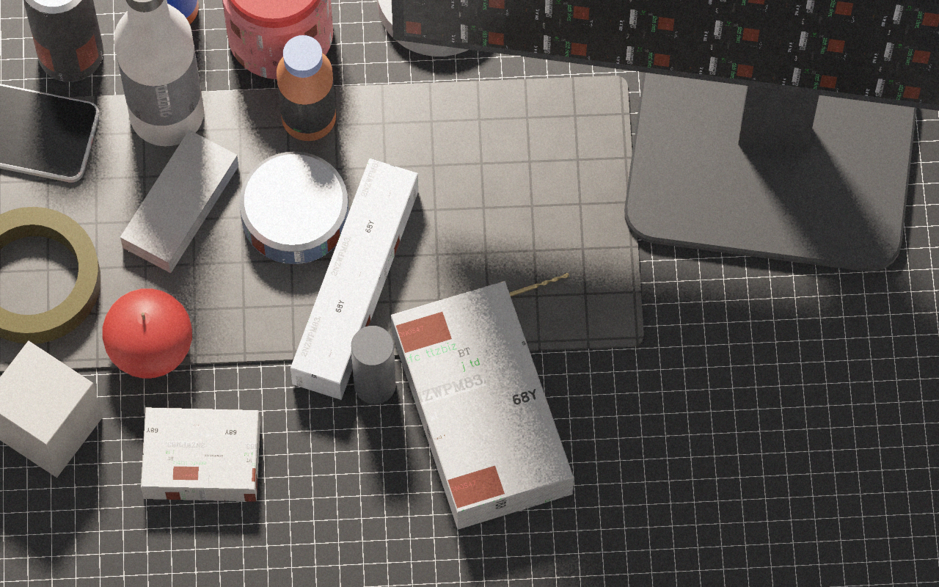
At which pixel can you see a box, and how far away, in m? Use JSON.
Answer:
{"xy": [200, 454], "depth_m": 2.848}

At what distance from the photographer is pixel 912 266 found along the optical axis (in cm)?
293.6

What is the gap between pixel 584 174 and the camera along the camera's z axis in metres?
2.962

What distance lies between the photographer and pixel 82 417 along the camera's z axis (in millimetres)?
2843

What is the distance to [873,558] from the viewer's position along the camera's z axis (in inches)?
112.14

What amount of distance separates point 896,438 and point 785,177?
229 mm

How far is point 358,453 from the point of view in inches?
113.36

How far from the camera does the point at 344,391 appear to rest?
2.894 m

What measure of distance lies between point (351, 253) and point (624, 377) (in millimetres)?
233

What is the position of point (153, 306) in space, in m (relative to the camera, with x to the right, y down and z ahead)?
(-0.242, 0.010, 2.854)

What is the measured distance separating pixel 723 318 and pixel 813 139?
0.543 feet

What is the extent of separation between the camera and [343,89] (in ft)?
9.807

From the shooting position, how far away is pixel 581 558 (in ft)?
9.344

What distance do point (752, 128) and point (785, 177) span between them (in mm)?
52

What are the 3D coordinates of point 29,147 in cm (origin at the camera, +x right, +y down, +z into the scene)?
(-35.0, -11.6, 296.1)
